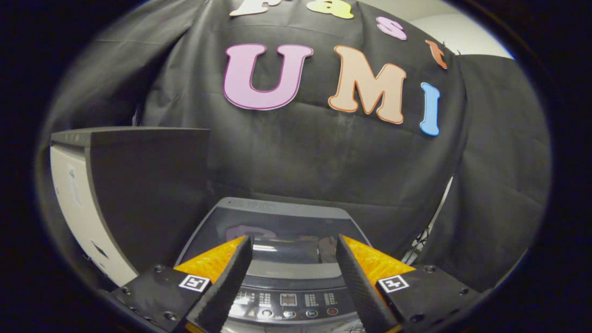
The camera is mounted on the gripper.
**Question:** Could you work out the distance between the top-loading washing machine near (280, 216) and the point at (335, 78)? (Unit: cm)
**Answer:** Roughly 52.9 centimeters.

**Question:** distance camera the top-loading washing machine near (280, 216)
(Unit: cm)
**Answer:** I'd say 42.3 centimeters.

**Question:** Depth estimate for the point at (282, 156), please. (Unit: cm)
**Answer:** Roughly 59.1 centimeters.

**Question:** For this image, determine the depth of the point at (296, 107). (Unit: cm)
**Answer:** Close to 54.7 centimeters.

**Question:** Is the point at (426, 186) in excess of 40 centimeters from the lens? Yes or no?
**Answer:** Yes.

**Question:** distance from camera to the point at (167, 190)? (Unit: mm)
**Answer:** Roughly 244 millimeters from the viewpoint.

